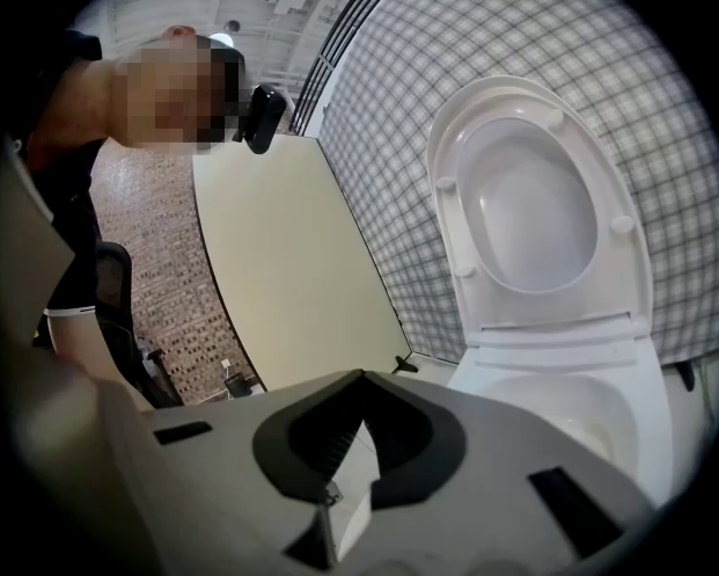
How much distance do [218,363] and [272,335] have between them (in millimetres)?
1776

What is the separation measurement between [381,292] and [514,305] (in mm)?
873

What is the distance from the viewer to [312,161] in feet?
3.316

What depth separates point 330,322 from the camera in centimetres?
90.2

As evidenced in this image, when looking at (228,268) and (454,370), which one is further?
(454,370)

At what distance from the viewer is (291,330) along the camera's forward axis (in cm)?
78.3

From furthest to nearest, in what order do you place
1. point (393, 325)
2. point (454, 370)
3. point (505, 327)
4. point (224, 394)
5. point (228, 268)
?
1. point (224, 394)
2. point (393, 325)
3. point (454, 370)
4. point (228, 268)
5. point (505, 327)

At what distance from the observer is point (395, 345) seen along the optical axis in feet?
3.658

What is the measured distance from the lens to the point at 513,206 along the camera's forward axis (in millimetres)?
262

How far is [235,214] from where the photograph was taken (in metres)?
0.709

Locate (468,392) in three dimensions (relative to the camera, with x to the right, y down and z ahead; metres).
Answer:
(0.194, 0.187, 0.257)

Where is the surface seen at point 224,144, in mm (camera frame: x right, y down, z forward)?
(-787, -829, 685)

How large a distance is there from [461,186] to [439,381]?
90.5cm

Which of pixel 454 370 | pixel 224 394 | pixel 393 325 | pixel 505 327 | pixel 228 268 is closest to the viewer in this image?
pixel 505 327

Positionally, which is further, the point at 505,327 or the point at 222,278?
the point at 222,278

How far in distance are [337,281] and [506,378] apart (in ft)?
2.783

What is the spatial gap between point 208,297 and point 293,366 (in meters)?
1.848

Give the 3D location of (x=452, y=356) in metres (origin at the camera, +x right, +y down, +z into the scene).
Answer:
(0.484, 0.359, 0.823)

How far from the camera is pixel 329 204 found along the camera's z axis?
1028 mm

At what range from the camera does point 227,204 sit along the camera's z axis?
0.690 m

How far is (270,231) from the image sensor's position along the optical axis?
0.802 meters

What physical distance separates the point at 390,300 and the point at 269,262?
0.768 m

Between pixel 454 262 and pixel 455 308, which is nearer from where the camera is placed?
pixel 454 262
